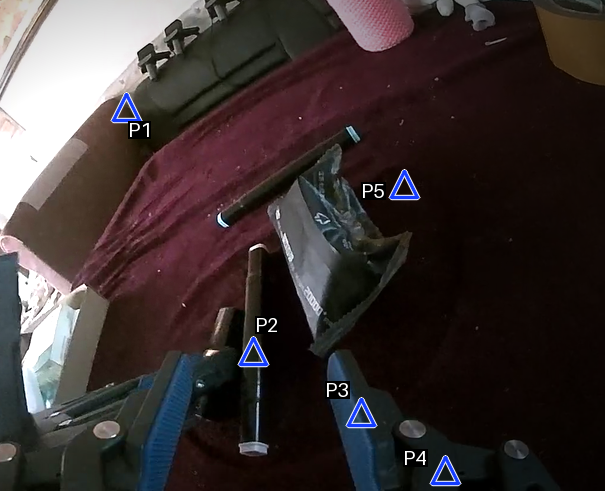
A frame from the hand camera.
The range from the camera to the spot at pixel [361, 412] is 3.4 inches.
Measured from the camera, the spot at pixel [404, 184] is 9.1 inches away.
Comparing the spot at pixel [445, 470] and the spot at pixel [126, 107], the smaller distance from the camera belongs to the spot at pixel [445, 470].
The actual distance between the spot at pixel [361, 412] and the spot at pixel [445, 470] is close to 1.1 inches.
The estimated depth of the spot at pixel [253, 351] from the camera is 7.8 inches.
